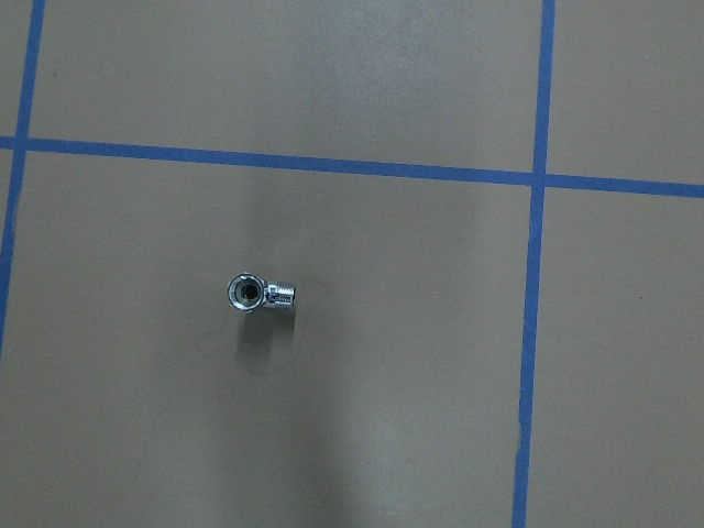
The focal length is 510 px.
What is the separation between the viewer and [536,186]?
0.389 meters

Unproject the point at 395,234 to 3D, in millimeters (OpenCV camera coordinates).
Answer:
(33, -21, 388)

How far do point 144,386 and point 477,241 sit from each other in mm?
275

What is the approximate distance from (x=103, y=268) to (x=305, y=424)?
19.3 centimetres

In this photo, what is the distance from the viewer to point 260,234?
0.389 meters

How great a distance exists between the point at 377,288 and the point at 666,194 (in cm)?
23.2

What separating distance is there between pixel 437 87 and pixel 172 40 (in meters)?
0.211

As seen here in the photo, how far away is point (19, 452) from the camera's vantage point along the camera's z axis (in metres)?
0.379

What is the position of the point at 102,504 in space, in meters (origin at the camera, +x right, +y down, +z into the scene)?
(-0.186, 0.180, 0.377)

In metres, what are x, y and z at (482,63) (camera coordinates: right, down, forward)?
(0.101, -0.155, 0.395)

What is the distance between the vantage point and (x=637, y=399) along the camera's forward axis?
1.243 feet

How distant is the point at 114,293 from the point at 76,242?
1.95 inches

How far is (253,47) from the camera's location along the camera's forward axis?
39.7 centimetres

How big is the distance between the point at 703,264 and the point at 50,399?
1.657ft

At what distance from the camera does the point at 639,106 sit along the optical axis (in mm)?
392

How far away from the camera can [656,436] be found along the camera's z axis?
14.84 inches

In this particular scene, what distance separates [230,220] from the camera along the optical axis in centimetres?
38.9

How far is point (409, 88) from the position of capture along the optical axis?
0.394 meters
